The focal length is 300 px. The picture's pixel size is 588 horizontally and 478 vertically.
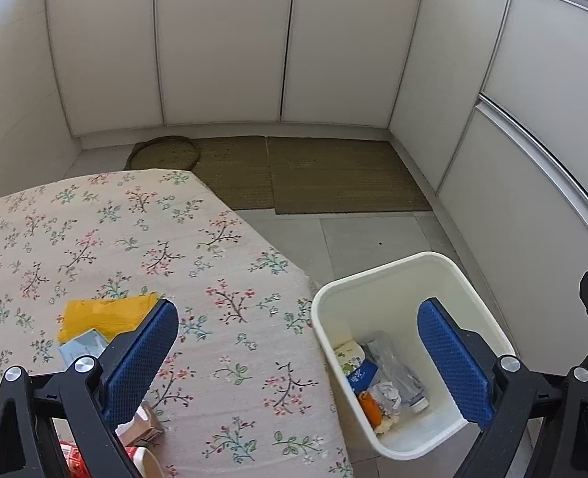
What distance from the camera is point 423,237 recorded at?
792 mm

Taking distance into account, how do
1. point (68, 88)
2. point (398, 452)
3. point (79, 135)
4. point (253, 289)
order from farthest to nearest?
point (79, 135)
point (68, 88)
point (253, 289)
point (398, 452)

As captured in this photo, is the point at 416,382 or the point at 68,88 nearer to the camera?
the point at 416,382

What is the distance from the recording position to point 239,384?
0.26 meters

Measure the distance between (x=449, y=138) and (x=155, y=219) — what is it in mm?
721

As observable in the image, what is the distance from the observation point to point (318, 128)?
1026 millimetres

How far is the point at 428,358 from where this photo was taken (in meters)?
0.46

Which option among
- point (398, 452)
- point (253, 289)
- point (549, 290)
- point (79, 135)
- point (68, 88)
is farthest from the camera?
point (79, 135)

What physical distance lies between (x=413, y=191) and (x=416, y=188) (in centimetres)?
2.9

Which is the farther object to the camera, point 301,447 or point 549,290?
point 549,290

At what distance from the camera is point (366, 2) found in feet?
2.16

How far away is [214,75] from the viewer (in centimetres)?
79.9

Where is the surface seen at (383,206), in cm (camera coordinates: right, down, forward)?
(26.6, -9.4, 85.5)

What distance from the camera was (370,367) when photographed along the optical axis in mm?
491

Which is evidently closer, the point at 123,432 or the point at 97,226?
the point at 123,432

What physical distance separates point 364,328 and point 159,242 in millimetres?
348

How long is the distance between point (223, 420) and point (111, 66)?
39.01 inches

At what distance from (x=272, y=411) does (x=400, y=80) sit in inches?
40.49

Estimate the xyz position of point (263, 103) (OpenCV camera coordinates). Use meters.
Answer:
(-0.102, -0.446, 0.907)

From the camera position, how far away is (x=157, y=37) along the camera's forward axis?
2.180 feet

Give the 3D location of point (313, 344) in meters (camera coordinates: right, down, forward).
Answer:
(0.020, 0.112, 0.300)

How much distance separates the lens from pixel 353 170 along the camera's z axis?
95.8 cm

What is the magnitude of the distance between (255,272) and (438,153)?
2.168 feet
